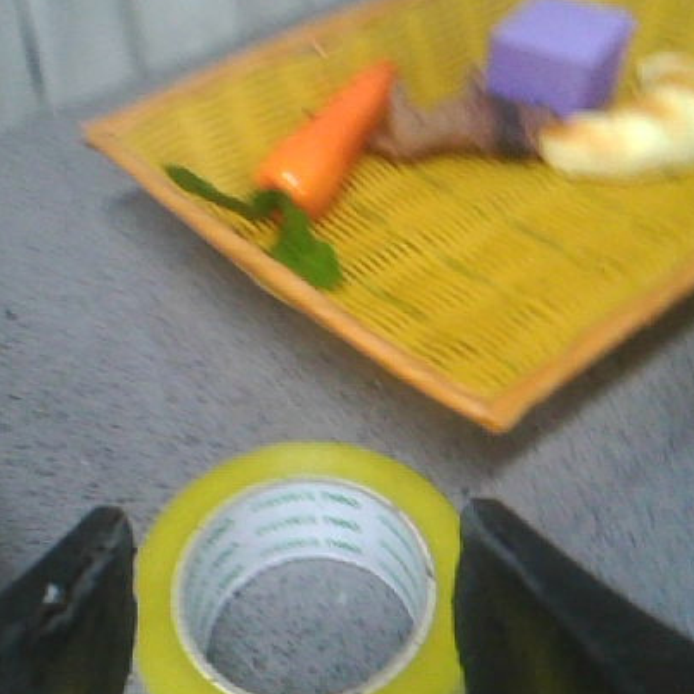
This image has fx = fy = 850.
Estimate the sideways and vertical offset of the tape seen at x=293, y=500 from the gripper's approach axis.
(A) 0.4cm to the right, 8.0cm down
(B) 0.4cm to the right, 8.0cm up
A

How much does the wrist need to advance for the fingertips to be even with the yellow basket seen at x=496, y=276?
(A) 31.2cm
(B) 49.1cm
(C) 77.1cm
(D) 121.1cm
A

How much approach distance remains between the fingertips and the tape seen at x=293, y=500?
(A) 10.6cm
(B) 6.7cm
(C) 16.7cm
C

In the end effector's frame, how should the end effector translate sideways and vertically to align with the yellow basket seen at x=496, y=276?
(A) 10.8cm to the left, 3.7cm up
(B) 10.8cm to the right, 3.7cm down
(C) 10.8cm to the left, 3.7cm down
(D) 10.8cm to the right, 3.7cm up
B

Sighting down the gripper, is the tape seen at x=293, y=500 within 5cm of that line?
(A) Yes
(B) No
B

